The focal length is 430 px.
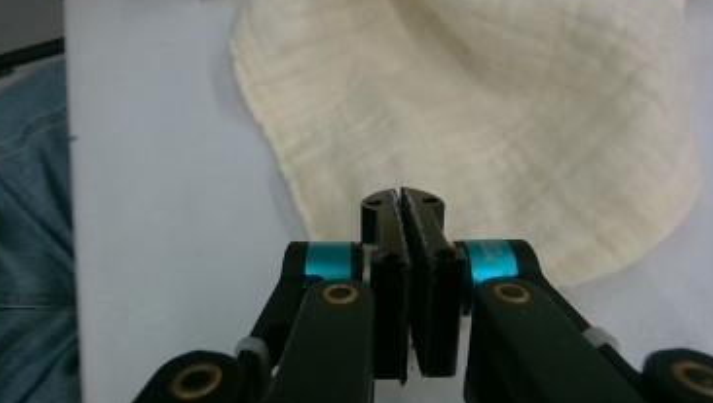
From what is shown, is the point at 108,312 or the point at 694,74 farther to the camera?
the point at 694,74

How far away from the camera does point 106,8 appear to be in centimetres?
23.0

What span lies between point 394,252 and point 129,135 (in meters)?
0.145

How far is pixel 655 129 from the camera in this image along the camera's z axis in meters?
0.139

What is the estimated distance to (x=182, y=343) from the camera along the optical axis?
0.125 metres

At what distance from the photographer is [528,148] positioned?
148 millimetres

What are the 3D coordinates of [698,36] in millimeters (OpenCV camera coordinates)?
(135, -66, 169)

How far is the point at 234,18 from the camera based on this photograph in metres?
0.197

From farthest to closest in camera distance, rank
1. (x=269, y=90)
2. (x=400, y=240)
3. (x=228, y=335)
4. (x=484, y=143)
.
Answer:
(x=269, y=90), (x=484, y=143), (x=228, y=335), (x=400, y=240)

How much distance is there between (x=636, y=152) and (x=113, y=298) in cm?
17.7

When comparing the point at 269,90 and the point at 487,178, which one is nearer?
the point at 487,178

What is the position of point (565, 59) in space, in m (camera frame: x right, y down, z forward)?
(0.074, -0.050, 0.151)

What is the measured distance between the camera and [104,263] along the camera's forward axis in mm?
144

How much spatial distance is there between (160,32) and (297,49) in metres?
0.082

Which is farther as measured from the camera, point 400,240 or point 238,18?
point 238,18

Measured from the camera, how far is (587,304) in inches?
4.63

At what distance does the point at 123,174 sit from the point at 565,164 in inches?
6.41

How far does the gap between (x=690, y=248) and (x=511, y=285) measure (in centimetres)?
8.9

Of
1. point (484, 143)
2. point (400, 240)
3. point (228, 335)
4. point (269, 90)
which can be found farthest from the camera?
point (269, 90)

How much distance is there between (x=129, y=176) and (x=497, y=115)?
142 mm

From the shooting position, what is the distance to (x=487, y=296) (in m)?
0.068

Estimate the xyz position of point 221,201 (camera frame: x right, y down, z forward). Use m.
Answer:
(-0.048, 0.000, 0.151)

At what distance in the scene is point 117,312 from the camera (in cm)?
13.3
